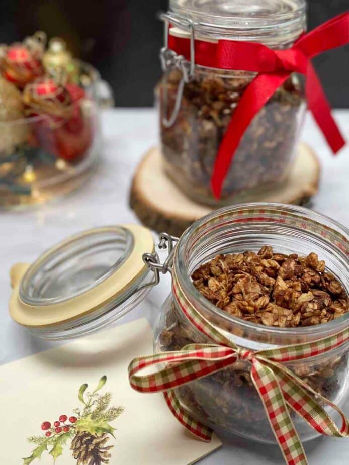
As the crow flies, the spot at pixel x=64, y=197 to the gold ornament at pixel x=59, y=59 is 111 mm.
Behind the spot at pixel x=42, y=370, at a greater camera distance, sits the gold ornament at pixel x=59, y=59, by 163 mm.
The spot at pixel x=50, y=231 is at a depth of 582 mm.
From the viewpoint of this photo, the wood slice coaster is 569 mm away.
